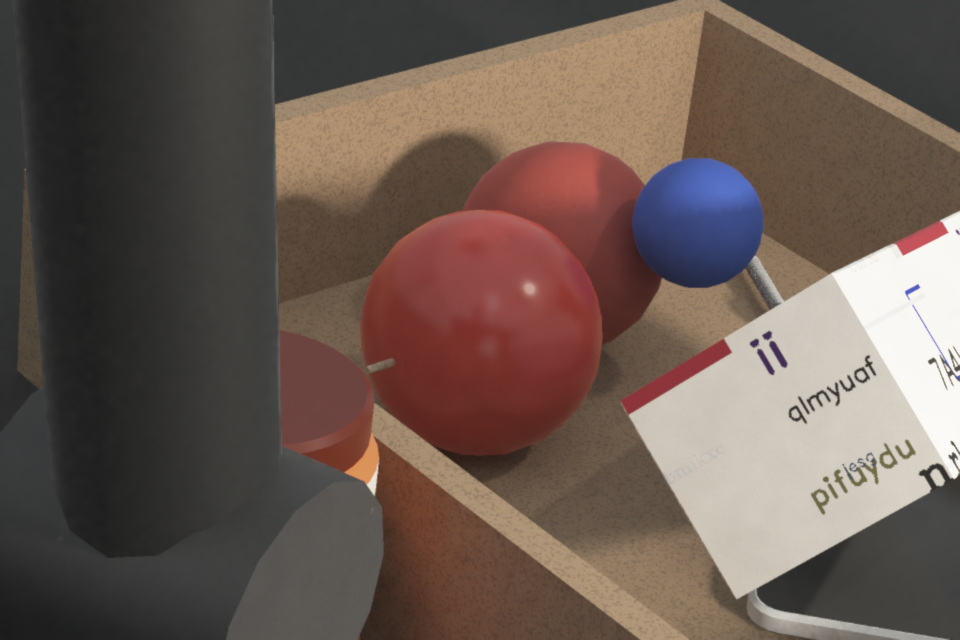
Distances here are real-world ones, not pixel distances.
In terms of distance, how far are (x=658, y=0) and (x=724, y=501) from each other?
503 millimetres

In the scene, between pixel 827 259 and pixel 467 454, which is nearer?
pixel 467 454

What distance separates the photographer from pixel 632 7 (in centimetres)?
130.8

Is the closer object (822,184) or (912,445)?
(912,445)

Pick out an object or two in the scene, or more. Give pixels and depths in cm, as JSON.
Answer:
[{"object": "box", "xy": [816, 411], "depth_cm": 83.5}]

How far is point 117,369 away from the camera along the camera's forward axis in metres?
0.548

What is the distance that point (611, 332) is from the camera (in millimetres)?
1018

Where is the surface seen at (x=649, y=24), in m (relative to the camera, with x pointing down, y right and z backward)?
(-0.108, 0.062, -1.111)

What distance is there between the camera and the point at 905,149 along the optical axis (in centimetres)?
106.6

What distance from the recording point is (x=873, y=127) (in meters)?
1.075

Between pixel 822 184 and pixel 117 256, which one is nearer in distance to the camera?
pixel 117 256

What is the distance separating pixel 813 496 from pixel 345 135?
0.864 feet

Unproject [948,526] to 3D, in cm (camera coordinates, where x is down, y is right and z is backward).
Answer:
(6.5, 14.8, -95.8)

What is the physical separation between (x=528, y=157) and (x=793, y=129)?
0.135 metres

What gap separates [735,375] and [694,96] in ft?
1.039

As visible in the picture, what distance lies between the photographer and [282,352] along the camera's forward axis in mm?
827

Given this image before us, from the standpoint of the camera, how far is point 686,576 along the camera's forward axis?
3.061ft

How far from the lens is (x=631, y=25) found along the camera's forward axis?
3.636ft
